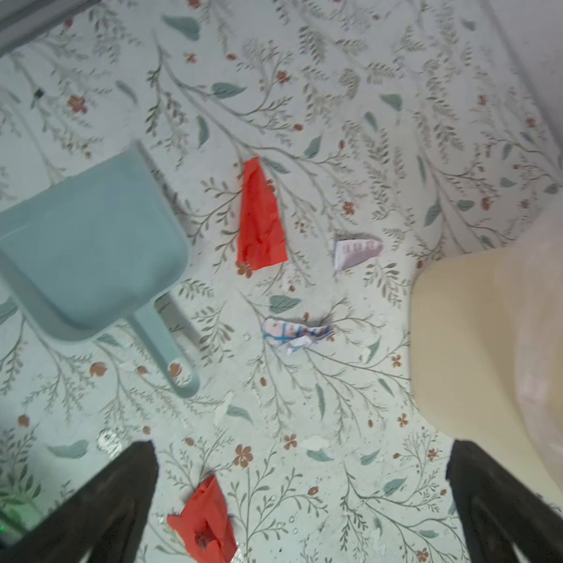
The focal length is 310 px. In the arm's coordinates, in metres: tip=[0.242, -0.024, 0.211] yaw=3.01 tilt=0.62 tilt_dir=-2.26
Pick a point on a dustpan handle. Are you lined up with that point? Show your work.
Dustpan handle: pixel (147, 323)
Spot straight below the gripper: (219, 351)
Error right in the picture ≈ -0.057 m
Error up in the picture ≈ 0.028 m
Picture right, in the arm's axes = (cos(yaw), sin(yaw)) = (cos(3.01), sin(3.01)) = (-0.991, 0.131)
Picture up, in the arm's axes = (-sin(yaw), cos(yaw)) = (-0.131, -0.991)
Move = error right × picture right + error up × picture up = -0.057 × (-0.991, 0.131) + 0.028 × (-0.131, -0.991) = (0.053, -0.035) m
Target = tip + move = (0.242, -0.024) + (0.053, -0.035) = (0.295, -0.059) m
Length of the move = √(0.053² + (-0.035)²) = 0.064 m
Lined up (within 0.02 m)? 0.064 ≥ 0.02, so no
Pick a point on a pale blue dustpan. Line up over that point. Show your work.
Pale blue dustpan: pixel (87, 249)
Spot straight below the gripper: (219, 351)
Error right in the picture ≈ -0.104 m
Error up in the picture ≈ 0.083 m
Picture right, in the arm's axes = (cos(yaw), sin(yaw)) = (cos(3.01), sin(3.01)) = (-0.991, 0.131)
Picture up, in the arm's axes = (-sin(yaw), cos(yaw)) = (-0.131, -0.991)
Move = error right × picture right + error up × picture up = -0.104 × (-0.991, 0.131) + 0.083 × (-0.131, -0.991) = (0.092, -0.096) m
Target = tip + move = (0.242, -0.024) + (0.092, -0.096) = (0.334, -0.120) m
Length of the move = √(0.092² + (-0.096)²) = 0.133 m
Lined up to begin with (within 0.02 m)? 0.133 ≥ 0.02, so no
